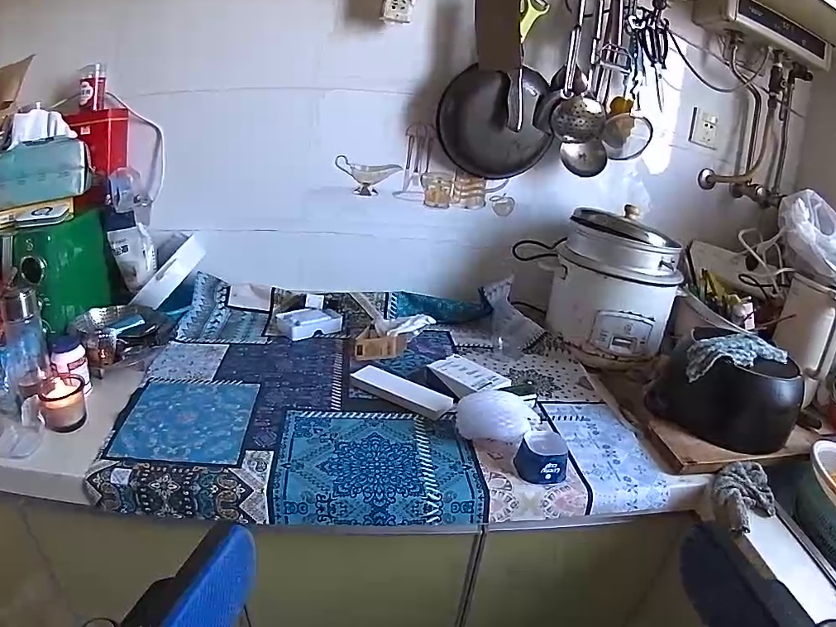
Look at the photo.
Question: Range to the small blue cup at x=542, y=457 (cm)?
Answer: 61.3 centimetres

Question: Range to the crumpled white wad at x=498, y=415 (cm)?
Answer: 65.6 centimetres

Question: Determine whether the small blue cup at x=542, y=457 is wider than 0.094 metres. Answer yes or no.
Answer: No

